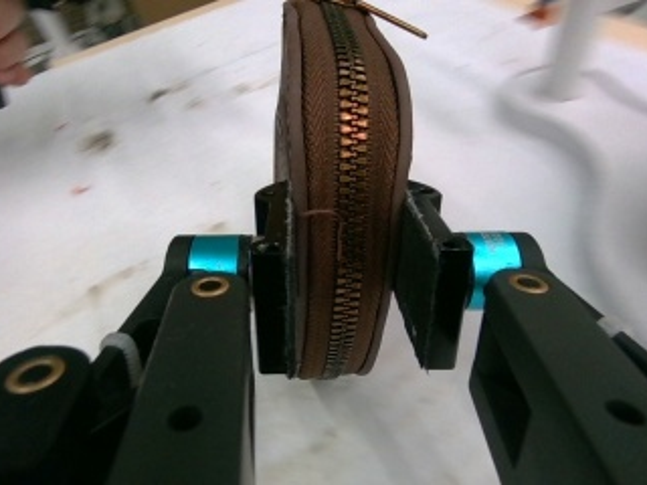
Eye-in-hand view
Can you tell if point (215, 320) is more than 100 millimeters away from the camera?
no

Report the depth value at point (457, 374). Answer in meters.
0.163 meters, roughly.

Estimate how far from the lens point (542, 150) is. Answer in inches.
I'd estimate 9.5 inches.

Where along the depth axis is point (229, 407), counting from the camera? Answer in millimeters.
Somewhere near 51 millimeters.

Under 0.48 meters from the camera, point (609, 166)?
yes

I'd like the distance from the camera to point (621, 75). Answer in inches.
Roughly 10.9 inches.

